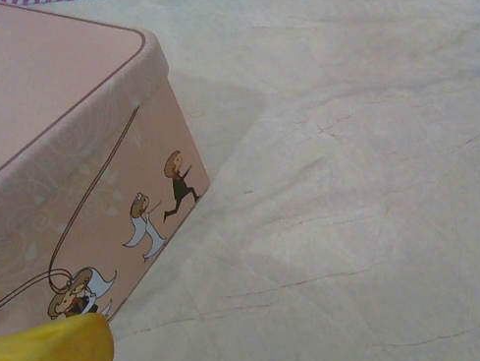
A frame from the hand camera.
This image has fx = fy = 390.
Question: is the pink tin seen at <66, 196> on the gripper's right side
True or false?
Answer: false

